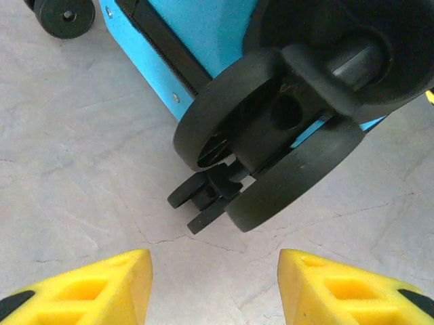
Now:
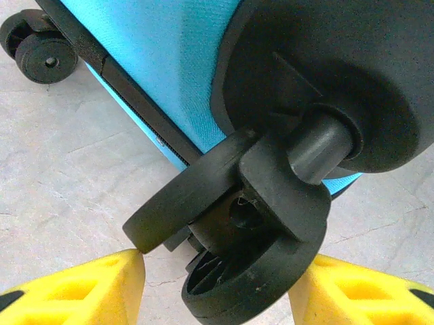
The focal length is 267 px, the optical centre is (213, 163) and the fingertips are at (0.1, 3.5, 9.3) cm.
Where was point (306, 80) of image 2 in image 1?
[345, 6]
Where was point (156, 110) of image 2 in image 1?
[186, 53]
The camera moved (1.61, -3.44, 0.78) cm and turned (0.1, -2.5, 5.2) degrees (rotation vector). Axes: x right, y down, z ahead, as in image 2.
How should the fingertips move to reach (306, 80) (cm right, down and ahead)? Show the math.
In image 1: (345, 6)
Lens distortion: small
With the camera's turn undone = (345, 6) rotated by (-0.1, 2.5, -5.2) degrees = (344, -9)
Shift in y = -9 − 80 = -89 px
Pixels from centre = -9 − 163 = -172 px
Depth = (focal length × move down − pixels from centre × move ahead) / shift = (267 × (-3.44) − (-172) × 0.78) / (-89) = (-918.48 − (-134.16)) / (-89) = -784.32 / (-89) = 8.8 cm
Right of the camera = (x − centre x) × depth / focal length = (306 − 213) × 8.8 / 267 = 3.1 cm
Down from the camera = (y − centre y) × depth / focal length = (80 − 163) × 8.8 / 267 = -2.7 cm
Offset = (right, down, depth) − fingertips = (3.1, -2.7, 8.8) − (0.1, 3.5, 9.3) = (3.0, -6.2, -0.5) cm
Would the fingertips close on that exact spot? no
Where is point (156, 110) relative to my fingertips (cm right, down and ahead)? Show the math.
In image 1: (186, 53)
Lens distortion: small
With the camera's turn undone = (186, 53) rotated by (-0.1, 2.5, -5.2) degrees = (188, 56)
Shift in y = 56 − 110 = -54 px
Pixels from centre = 56 − 163 = -107 px
Depth = (focal length × move down − pixels from centre × move ahead) / shift = (267 × (-3.44) − (-107) × 0.78) / (-54) = (-918.48 − (-83.46)) / (-54) = -835.02 / (-54) = 15.5 cm
Right of the camera = (x − centre x) × depth / focal length = (156 − 213) × 15.5 / 267 = -3.3 cm
Down from the camera = (y − centre y) × depth / focal length = (110 − 163) × 15.5 / 267 = -3.1 cm
Offset = (right, down, depth) − fingertips = (-3.3, -3.1, 15.5) − (0.1, 3.5, 9.3) = (-3.4, -6.6, 6.2) cm
Would the fingertips close on that exact spot? no
